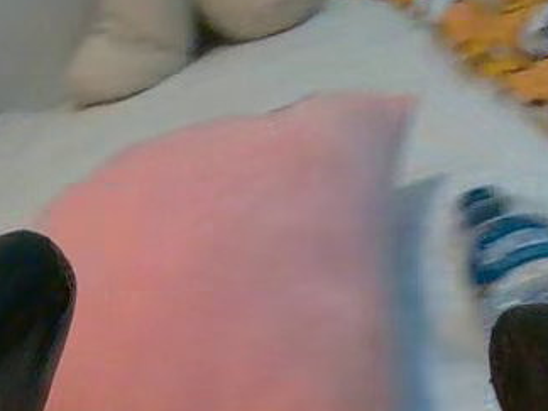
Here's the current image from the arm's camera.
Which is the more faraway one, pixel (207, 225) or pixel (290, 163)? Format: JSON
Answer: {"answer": "pixel (290, 163)"}
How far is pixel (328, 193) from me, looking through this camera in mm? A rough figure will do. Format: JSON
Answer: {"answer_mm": 354}
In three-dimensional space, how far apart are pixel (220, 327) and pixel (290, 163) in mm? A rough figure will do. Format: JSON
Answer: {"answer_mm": 132}
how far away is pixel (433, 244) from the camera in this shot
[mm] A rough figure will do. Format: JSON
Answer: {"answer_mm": 475}
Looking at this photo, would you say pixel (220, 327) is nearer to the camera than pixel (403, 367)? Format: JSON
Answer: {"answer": true}
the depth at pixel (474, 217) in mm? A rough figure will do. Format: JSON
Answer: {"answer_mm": 419}
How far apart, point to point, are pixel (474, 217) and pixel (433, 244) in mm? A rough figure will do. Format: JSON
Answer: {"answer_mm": 60}
